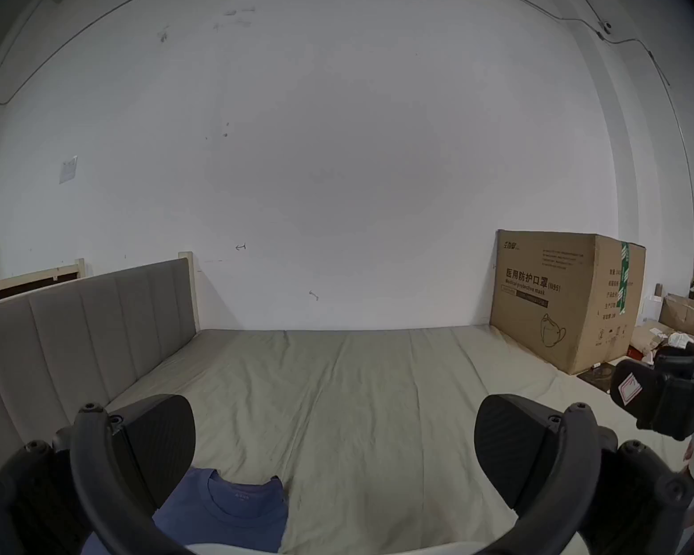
(1) How far does the camera sit from the spot at (408, 70)?
Solution: 97.8 centimeters or so.
(2) Give me the depth of the spot at (136, 340).
Solution: Roughly 62.1 centimeters.
(3) What's the depth to the spot at (502, 239)?
Solution: 113.4 centimeters or so.
(4) Determine the distance from the spot at (136, 340) to the spot at (408, 70).
Solution: That's roughly 165.1 centimeters.
(5) How far off is the spot at (231, 250) from whoever took this picture?
Solution: It's 108.2 centimeters away.
(6) Measure the spot at (501, 107) to the spot at (384, 272), straight line.
Solution: My estimate is 115.8 centimeters.
